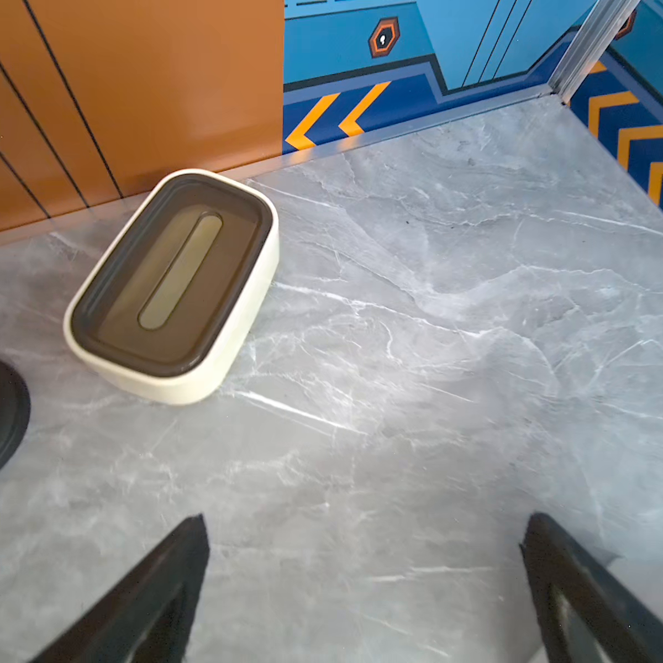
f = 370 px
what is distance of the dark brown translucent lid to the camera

The dark brown translucent lid is at a depth of 31.1 centimeters.

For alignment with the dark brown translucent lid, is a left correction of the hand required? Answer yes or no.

yes

